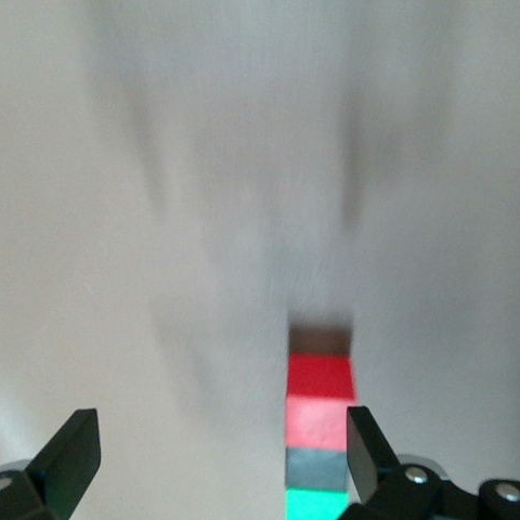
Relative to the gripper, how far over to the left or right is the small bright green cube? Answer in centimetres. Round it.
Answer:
4 to the right
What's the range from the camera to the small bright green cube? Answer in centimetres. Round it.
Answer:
21
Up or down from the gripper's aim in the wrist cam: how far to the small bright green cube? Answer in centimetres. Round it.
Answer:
7 down
